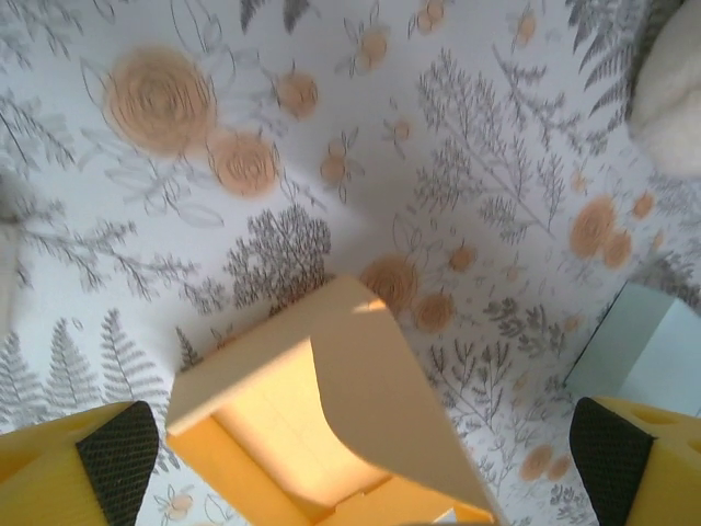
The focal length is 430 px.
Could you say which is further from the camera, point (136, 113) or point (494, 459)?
point (494, 459)

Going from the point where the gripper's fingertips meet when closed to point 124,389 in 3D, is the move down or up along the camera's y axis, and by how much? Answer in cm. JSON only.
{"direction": "down", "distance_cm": 2.6}

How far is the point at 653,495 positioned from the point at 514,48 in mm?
230

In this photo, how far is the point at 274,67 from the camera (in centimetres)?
18.5

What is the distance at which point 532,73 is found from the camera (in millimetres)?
244

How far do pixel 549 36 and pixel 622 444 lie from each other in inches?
9.40

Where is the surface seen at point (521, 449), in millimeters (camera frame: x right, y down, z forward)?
(146, 162, 368)

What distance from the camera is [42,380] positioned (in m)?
0.186

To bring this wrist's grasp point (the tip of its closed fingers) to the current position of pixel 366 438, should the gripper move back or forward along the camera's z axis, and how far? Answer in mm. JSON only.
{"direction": "forward", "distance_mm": 30}

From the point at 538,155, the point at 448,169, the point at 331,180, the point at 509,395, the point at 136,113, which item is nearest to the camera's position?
the point at 136,113

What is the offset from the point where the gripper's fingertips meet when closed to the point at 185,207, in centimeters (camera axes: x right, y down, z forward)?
(-7.6, -5.9, 9.4)

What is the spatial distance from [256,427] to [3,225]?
0.498 feet

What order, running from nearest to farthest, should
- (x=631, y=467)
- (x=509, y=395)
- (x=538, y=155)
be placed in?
(x=631, y=467)
(x=538, y=155)
(x=509, y=395)

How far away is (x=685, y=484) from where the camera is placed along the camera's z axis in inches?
2.46

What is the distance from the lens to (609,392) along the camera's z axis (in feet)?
1.076

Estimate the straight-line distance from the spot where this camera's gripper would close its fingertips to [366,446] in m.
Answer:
0.033

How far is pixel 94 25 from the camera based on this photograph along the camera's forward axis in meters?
0.154

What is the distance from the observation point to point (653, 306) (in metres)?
0.327

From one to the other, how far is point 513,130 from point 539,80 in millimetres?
32

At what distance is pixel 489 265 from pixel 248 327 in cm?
15.7

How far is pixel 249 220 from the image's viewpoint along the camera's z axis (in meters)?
0.202

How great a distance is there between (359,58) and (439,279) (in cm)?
13.4

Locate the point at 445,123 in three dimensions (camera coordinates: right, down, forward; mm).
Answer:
(49, -76, 230)

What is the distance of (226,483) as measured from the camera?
20.3cm

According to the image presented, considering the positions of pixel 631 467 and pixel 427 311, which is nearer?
pixel 631 467

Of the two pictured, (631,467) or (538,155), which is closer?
(631,467)

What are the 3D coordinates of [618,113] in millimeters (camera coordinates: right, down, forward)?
(178, -101, 284)
